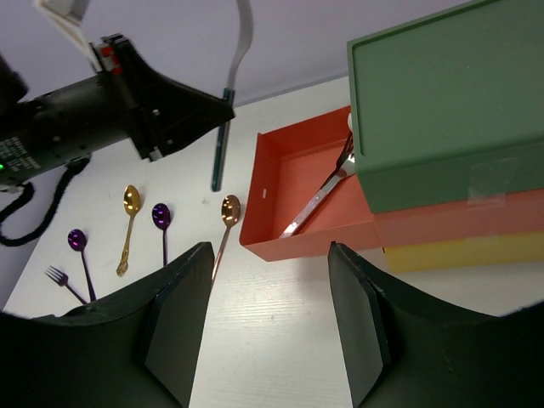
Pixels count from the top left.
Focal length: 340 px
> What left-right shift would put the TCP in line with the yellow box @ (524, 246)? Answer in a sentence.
The sideways correction needed to align the end effector with the yellow box is 25.8 cm right.
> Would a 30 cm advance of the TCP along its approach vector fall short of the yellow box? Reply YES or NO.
NO
